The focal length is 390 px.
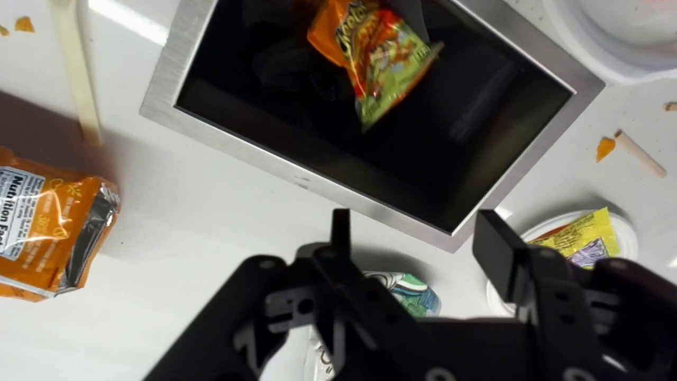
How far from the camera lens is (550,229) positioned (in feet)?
1.166

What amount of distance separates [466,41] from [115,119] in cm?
24.9

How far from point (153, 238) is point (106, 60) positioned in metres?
0.146

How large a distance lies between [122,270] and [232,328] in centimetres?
30.2

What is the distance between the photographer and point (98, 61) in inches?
9.70

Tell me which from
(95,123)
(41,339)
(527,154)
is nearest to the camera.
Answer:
(95,123)

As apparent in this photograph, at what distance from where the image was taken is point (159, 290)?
14.06 inches

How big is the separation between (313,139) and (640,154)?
0.918ft

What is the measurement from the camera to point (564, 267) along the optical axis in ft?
0.382

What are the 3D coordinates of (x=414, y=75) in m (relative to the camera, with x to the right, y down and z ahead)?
(0.052, -0.081, 0.271)

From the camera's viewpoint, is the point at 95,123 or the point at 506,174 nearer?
the point at 95,123

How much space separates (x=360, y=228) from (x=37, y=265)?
8.94 inches

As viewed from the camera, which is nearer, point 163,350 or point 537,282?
point 537,282

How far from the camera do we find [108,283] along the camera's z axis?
1.134 feet

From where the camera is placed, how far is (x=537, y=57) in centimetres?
27.8

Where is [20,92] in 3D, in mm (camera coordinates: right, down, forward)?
(-207, -64, 251)

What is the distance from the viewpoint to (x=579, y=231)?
35.1 cm

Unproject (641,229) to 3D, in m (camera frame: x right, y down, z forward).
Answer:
(0.296, 0.037, 0.382)

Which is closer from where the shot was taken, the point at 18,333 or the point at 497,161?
the point at 497,161

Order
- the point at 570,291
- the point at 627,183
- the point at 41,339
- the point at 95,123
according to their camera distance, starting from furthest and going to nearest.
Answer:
1. the point at 41,339
2. the point at 627,183
3. the point at 95,123
4. the point at 570,291

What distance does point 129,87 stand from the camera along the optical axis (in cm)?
25.7

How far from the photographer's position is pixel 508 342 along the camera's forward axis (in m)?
0.089
